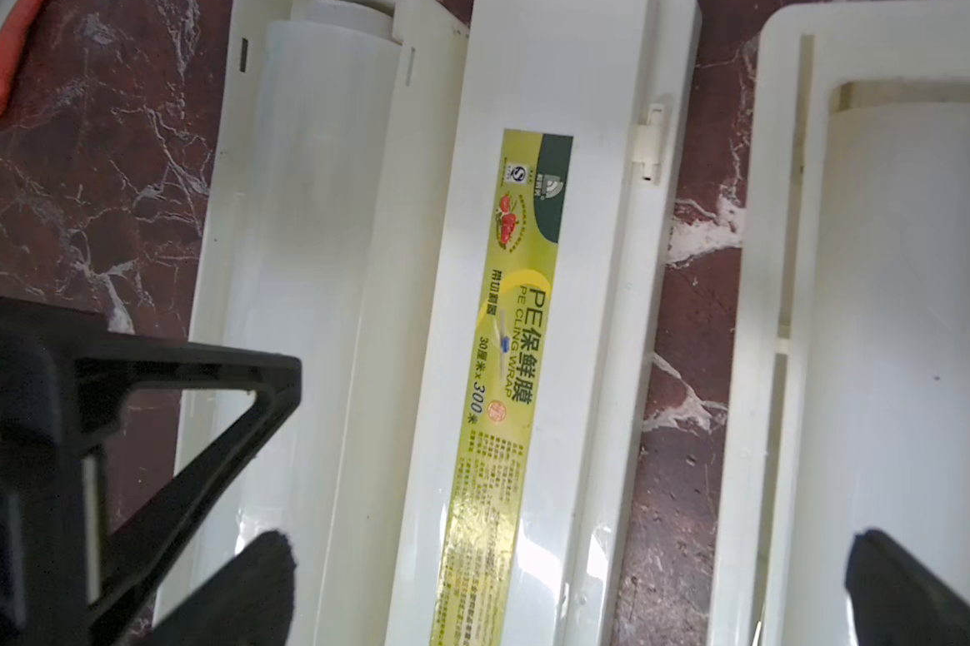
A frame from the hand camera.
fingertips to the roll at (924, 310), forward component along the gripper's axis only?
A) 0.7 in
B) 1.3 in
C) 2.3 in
C)
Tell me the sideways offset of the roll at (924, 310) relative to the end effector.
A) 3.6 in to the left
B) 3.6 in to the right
B)
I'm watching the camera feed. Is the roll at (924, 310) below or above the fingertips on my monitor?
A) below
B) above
B)
